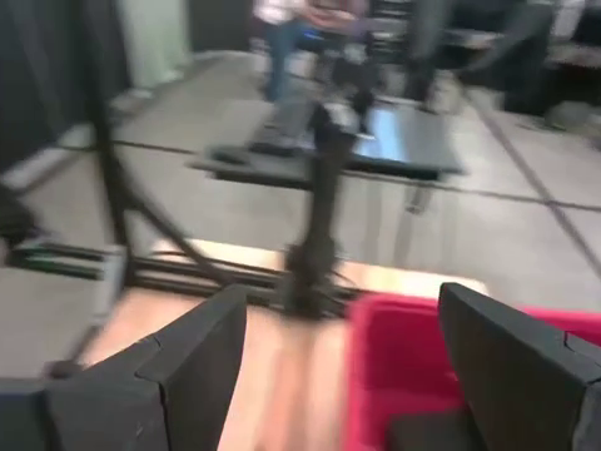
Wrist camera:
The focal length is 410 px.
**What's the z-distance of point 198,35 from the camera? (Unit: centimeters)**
456.2cm

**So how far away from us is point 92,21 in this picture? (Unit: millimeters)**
567mm

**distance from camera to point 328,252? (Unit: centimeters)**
74.4cm

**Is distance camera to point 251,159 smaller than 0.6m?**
Nope

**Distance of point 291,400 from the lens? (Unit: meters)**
0.667m

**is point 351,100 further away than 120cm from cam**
Nope

